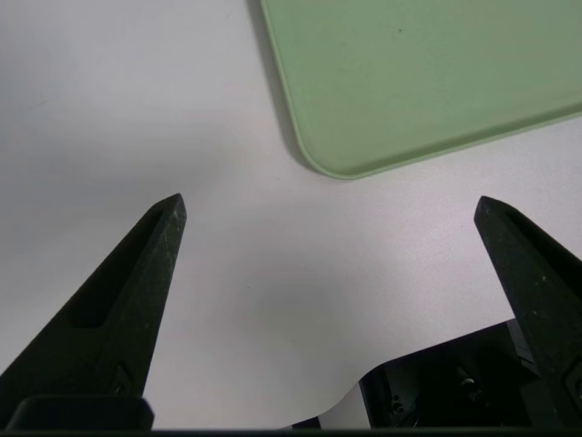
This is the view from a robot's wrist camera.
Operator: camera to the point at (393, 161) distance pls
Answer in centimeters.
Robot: Roughly 27 centimeters.
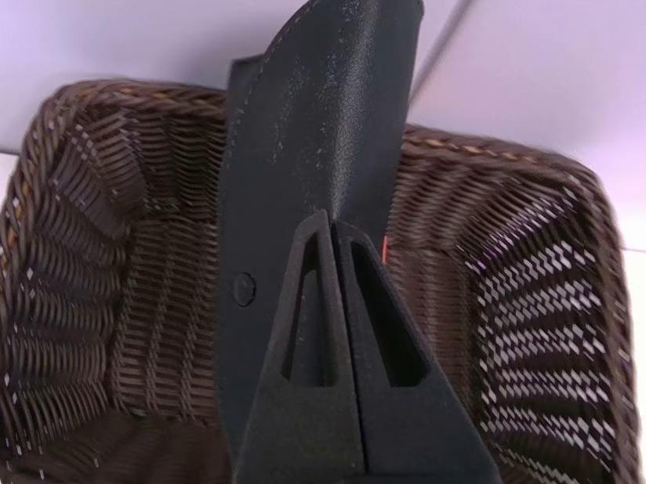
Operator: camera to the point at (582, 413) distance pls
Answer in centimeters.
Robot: Roughly 25 centimeters.
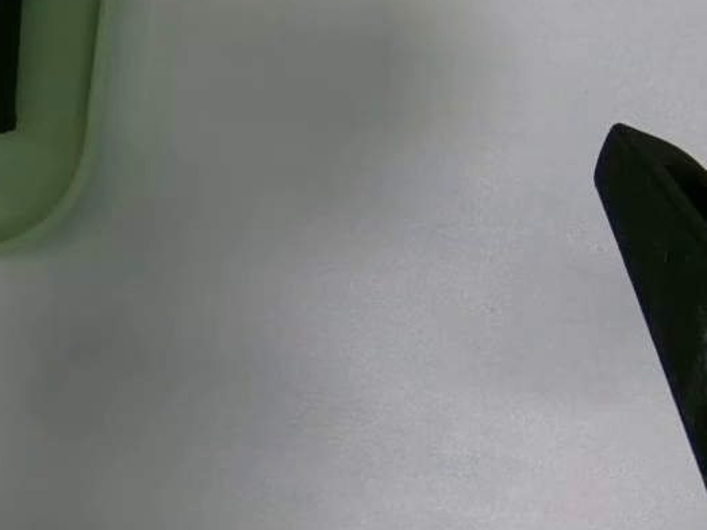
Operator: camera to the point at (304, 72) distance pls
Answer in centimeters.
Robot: Roughly 22 centimeters.
